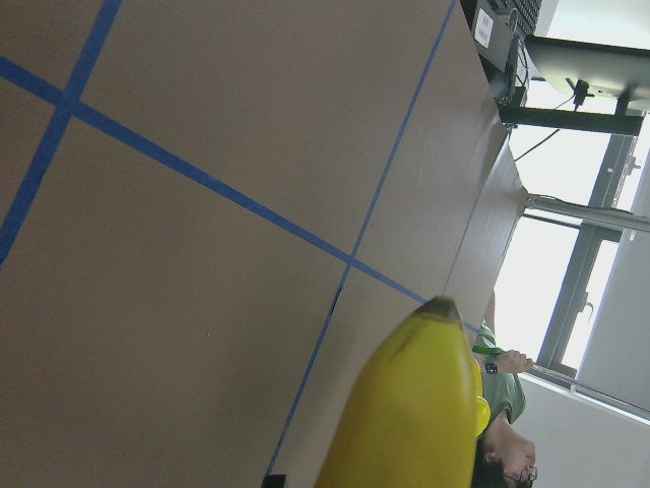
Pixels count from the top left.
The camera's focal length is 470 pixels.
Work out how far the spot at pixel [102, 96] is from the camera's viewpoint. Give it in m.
0.298 m
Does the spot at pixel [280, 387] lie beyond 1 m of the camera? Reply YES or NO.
NO
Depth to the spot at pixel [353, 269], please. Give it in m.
0.622 m
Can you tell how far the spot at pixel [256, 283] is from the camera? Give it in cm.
46.8 cm
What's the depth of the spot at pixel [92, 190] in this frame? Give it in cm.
30.9 cm
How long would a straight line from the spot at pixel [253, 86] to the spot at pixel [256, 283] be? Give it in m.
0.185 m
